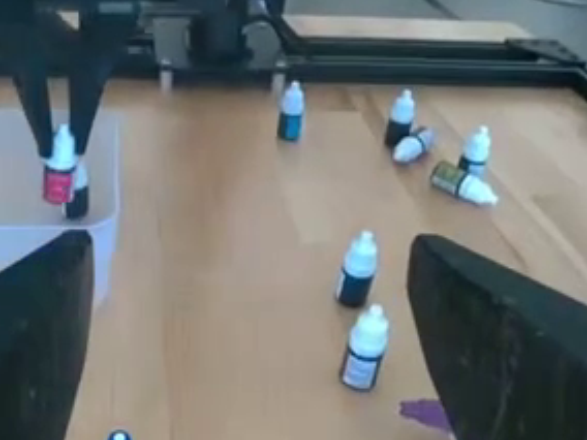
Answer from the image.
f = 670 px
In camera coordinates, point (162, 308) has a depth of 38.3 centimetres.
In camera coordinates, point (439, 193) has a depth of 52.1 centimetres.
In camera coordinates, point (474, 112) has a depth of 64.1 centimetres.
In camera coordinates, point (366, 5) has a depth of 345.2 centimetres.
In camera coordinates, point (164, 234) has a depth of 43.6 centimetres.
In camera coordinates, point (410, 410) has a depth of 33.0 centimetres.
